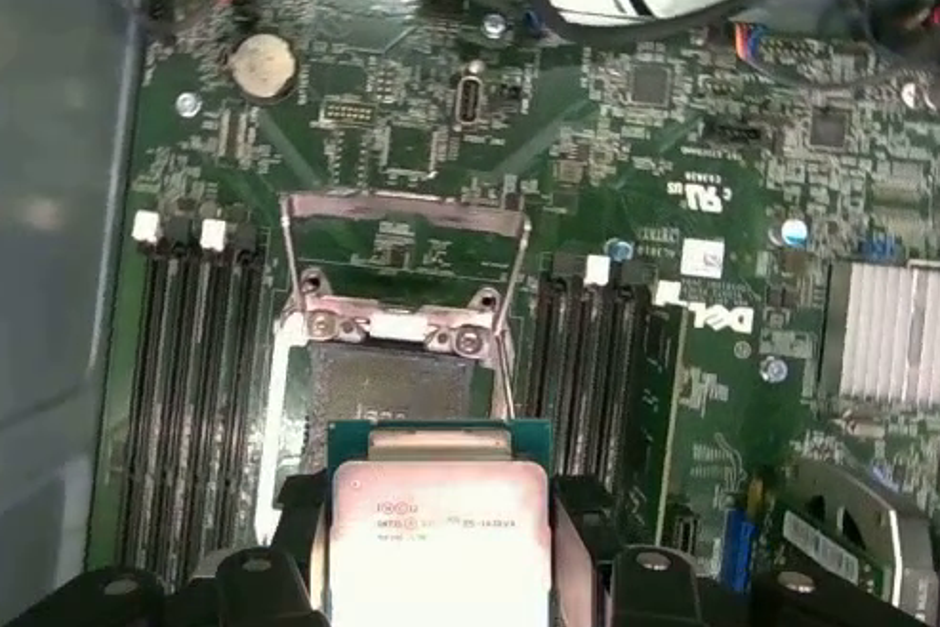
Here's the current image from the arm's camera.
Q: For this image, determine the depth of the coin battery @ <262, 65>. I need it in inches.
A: 9 in
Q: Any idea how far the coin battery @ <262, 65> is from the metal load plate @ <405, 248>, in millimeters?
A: 74 mm
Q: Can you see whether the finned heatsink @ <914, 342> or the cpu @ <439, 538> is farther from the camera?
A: The finned heatsink
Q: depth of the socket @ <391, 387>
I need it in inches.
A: 9 in
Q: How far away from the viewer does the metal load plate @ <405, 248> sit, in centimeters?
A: 24 cm
